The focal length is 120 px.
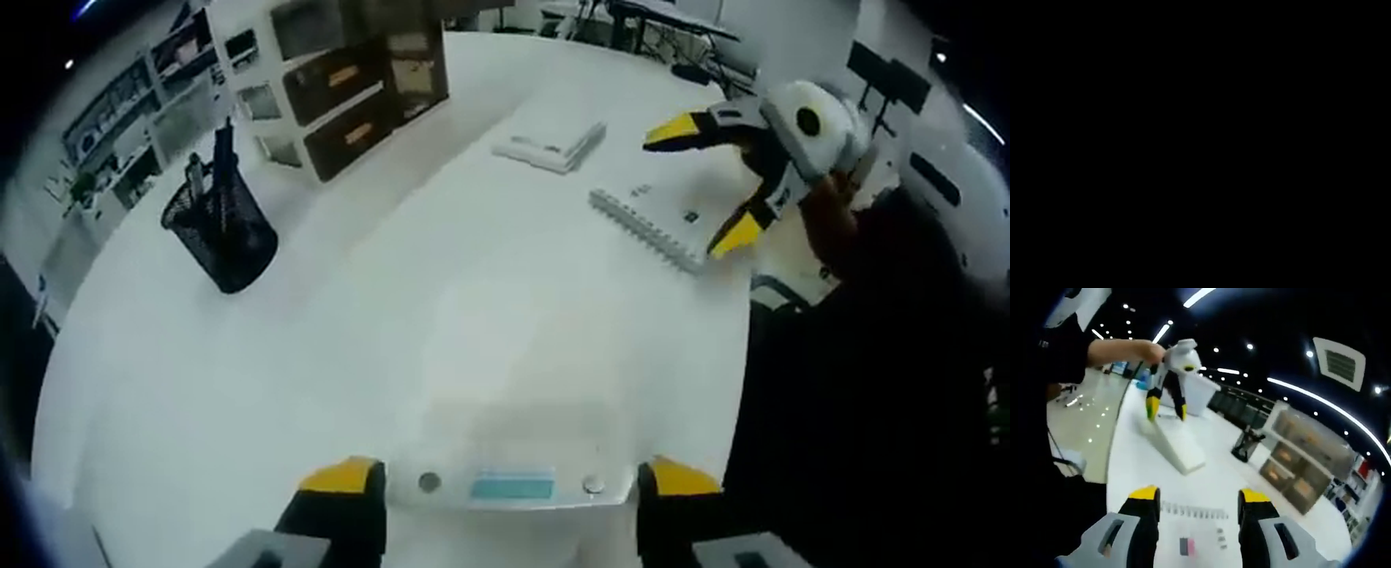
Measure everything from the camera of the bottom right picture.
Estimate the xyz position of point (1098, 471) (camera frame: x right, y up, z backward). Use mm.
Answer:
(-1078, -412, -915)

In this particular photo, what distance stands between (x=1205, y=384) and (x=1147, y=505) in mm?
719

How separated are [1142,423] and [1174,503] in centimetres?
25.7

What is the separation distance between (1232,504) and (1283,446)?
9.73 inches

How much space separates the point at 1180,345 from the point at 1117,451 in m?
0.249

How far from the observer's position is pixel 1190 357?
0.231m

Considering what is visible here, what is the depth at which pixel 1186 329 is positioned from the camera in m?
3.116

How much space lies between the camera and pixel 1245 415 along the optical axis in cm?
543.6

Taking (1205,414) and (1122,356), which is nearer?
(1122,356)

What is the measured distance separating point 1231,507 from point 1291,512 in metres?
0.221

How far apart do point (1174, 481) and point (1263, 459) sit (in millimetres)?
587

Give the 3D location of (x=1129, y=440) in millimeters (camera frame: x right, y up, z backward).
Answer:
(-147, -17, -226)

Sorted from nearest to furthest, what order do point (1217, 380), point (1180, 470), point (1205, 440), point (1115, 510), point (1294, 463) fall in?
point (1115, 510)
point (1180, 470)
point (1294, 463)
point (1205, 440)
point (1217, 380)

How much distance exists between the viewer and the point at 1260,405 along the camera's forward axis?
505.2cm

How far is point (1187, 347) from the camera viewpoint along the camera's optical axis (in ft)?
0.712

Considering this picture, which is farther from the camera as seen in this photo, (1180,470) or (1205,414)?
(1205,414)

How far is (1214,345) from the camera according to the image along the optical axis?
3.547 meters

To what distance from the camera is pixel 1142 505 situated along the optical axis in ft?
0.220

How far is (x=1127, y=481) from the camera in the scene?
138mm

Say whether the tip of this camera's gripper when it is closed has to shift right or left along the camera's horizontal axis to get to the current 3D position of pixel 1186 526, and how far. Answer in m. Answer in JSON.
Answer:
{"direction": "left", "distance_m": 0.027}

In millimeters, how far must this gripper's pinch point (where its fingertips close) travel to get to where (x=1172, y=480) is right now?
87

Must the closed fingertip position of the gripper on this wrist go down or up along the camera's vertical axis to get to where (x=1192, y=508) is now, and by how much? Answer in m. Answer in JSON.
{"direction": "down", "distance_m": 0.052}

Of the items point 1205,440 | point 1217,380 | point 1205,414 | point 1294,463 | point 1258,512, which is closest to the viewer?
point 1258,512

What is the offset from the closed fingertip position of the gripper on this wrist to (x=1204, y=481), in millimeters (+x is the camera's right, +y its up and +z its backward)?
(-3, -40, -99)

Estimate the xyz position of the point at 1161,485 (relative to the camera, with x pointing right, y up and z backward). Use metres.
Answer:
(-0.059, -0.079, -0.167)

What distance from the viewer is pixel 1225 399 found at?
5.864 metres

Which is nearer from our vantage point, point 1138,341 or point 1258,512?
point 1258,512
